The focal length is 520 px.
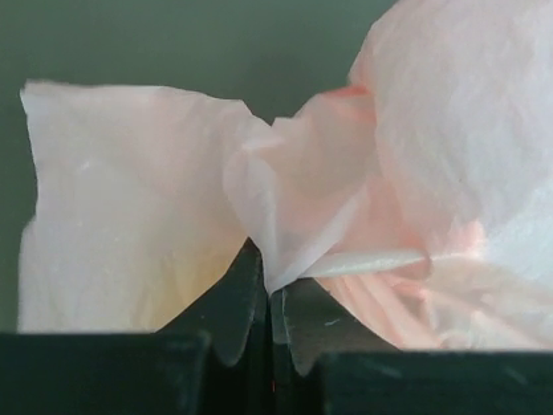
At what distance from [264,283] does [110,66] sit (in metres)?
0.228

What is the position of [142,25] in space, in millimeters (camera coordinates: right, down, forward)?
(-80, -109, 303)

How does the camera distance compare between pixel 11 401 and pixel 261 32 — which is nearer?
pixel 11 401

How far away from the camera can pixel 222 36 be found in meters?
0.325

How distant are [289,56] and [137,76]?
0.104m

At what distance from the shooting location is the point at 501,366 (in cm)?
3.5

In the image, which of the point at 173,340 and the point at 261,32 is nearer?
the point at 173,340

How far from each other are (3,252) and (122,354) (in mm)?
266

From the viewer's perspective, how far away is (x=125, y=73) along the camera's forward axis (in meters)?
0.297

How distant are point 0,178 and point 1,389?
0.268 metres

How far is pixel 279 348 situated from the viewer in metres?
0.079

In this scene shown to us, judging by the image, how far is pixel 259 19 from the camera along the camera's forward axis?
336 mm

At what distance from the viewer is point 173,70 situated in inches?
12.18

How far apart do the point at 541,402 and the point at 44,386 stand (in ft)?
0.104

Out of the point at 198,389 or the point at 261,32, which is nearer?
the point at 198,389

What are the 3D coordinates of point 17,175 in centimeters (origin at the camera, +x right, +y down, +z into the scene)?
(-13.7, -1.7, 27.1)

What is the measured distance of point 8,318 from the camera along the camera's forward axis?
26.4cm

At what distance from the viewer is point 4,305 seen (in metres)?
0.264

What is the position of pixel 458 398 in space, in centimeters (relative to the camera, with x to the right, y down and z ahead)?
(1.1, 1.2, 3.3)

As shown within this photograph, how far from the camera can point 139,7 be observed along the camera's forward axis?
0.303 metres
